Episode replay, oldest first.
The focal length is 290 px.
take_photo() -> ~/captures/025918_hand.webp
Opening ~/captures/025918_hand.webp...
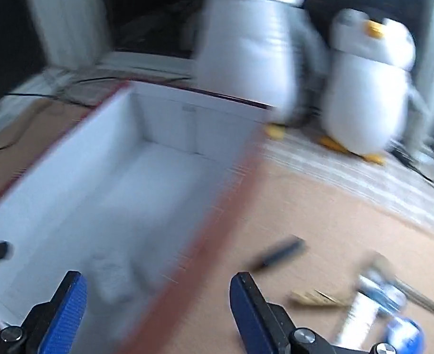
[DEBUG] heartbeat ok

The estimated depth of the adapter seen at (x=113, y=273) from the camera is 27.8 centimetres.
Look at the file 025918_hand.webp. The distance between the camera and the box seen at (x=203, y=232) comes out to 19.9 centimetres.
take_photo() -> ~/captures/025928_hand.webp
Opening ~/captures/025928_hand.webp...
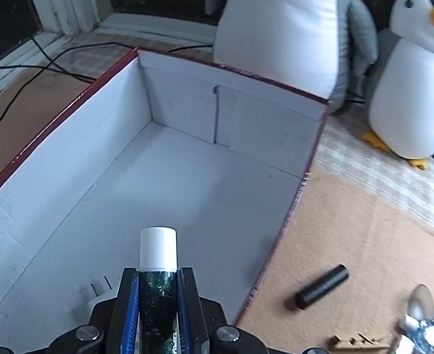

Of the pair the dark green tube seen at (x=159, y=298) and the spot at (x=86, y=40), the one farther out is the spot at (x=86, y=40).
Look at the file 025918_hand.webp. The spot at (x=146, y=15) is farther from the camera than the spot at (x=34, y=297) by 31.6 centimetres.
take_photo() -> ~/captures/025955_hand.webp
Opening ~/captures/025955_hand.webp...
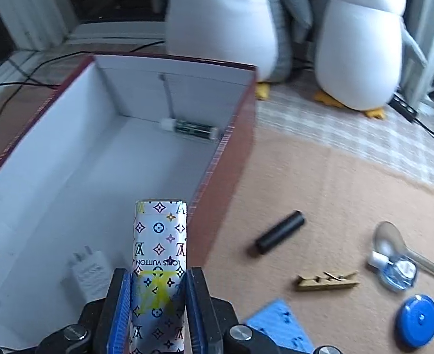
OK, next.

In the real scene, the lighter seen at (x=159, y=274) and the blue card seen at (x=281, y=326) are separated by 15.8 centimetres, point to point.
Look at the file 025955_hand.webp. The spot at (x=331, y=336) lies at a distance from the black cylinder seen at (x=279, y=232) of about 10.8 centimetres.
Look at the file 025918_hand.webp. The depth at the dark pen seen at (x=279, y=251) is 29.0 centimetres.
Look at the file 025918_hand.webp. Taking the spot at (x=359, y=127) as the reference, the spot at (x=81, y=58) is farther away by 23.9 centimetres.
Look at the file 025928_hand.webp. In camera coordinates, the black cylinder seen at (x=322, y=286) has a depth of 22.5 centimetres.
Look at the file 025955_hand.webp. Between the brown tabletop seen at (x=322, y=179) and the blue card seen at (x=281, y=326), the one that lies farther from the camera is the brown tabletop.
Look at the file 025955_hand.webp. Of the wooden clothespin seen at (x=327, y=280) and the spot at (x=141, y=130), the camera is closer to the wooden clothespin seen at (x=327, y=280).
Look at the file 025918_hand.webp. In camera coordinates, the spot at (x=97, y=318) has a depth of 24.2 centimetres.
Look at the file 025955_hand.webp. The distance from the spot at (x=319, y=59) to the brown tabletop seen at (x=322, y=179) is 15.9 centimetres.
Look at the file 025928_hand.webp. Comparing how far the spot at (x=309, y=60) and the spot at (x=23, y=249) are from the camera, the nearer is the spot at (x=23, y=249).
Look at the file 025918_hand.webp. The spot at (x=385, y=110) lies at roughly 35.0 centimetres from the camera.
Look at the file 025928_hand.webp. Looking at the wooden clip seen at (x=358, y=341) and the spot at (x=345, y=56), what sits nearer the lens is the wooden clip seen at (x=358, y=341).
